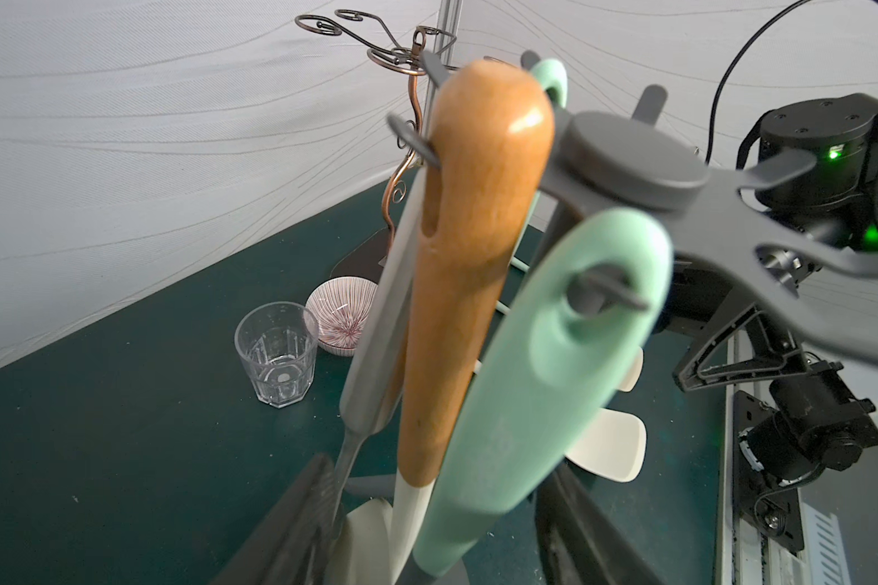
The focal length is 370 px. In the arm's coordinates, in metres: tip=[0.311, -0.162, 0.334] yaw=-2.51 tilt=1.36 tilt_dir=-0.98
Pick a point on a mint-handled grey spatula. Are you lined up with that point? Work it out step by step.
Mint-handled grey spatula: at (542, 360)
Where the gripper would land, going straight down: (435, 477)
Offset right in the image ≈ 0.005 m
Offset up in the image ≈ -0.009 m (measured parallel to the ground, though from here the point appears above the landing spot)
Image right, in the arm's axes = (cos(yaw), sin(yaw)) = (cos(-2.51), sin(-2.51)) = (-0.807, -0.590)
Image up, in the arm's axes = (-sin(yaw), cos(yaw)) = (0.590, -0.807)
Move = offset right × image right + offset up × image up = 0.005 × (-0.807, -0.590) + (-0.009) × (0.590, -0.807) = (-0.009, 0.004) m
Goal = tip + move = (0.311, -0.162) + (-0.009, 0.004) = (0.302, -0.158) m
Length of the move = √((-0.009)² + 0.004²) = 0.010 m
Lined up (within 0.02 m)? 0.010 < 0.02, so yes
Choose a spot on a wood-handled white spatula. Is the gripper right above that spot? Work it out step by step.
Wood-handled white spatula: at (474, 267)
Where the gripper would land, going straight down: (435, 477)
Offset right in the image ≈ -0.004 m
Offset up in the image ≈ 0.009 m
Image right, in the arm's axes = (cos(yaw), sin(yaw)) = (cos(-2.51), sin(-2.51)) = (-0.807, -0.590)
Image up, in the arm's axes = (-sin(yaw), cos(yaw)) = (0.590, -0.807)
Move = offset right × image right + offset up × image up = -0.004 × (-0.807, -0.590) + 0.009 × (0.590, -0.807) = (0.009, -0.005) m
Goal = tip + move = (0.311, -0.162) + (0.009, -0.005) = (0.320, -0.167) m
Length of the move = √(0.009² + (-0.005)²) = 0.010 m
Lined up (within 0.02 m)? 0.010 < 0.02, so yes
